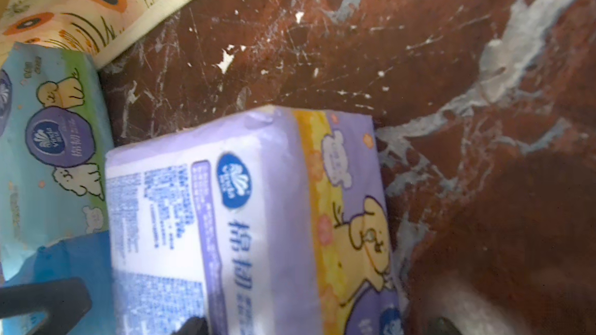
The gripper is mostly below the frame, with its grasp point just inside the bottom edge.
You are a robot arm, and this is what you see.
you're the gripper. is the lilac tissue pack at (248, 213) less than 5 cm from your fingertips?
yes
